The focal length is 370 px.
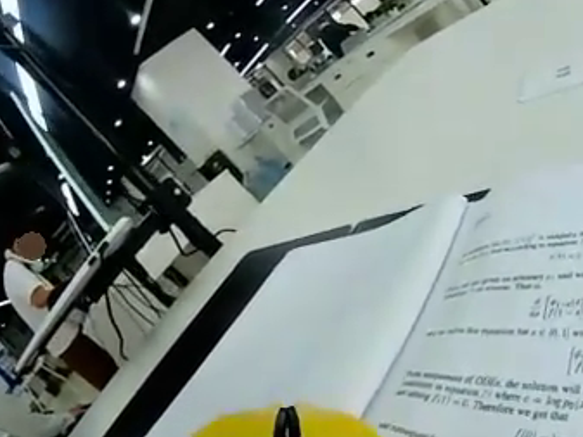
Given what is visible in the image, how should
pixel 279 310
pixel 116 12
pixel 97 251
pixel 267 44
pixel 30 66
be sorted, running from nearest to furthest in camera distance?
pixel 279 310
pixel 97 251
pixel 30 66
pixel 116 12
pixel 267 44

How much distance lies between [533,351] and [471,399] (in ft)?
0.08

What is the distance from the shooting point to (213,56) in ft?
14.70

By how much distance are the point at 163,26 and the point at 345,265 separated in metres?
4.90

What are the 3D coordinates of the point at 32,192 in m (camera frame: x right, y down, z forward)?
(-1.206, -0.149, 1.396)

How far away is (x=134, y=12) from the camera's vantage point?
336.5 cm

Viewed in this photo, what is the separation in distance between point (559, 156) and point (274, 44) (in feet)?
18.60

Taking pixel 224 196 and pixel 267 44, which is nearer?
pixel 224 196

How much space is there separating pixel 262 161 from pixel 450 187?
4096 mm

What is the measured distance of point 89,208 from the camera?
40.6cm

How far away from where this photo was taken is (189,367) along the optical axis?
0.28 metres

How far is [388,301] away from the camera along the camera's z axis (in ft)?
0.53

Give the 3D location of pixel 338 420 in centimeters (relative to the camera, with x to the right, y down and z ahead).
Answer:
(1.4, 5.7, 9.2)

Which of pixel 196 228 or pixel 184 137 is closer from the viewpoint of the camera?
pixel 196 228

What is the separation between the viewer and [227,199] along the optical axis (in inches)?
76.51

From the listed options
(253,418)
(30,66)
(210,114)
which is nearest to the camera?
(253,418)

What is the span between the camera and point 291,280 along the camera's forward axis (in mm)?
268

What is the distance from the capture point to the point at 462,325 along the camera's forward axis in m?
0.11

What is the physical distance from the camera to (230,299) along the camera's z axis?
33.6 centimetres

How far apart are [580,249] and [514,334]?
0.128 feet

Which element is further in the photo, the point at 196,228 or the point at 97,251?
the point at 196,228

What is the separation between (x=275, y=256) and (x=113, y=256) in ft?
0.81

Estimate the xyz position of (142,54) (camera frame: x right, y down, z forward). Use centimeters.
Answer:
(-195.2, -223.9, 425.8)
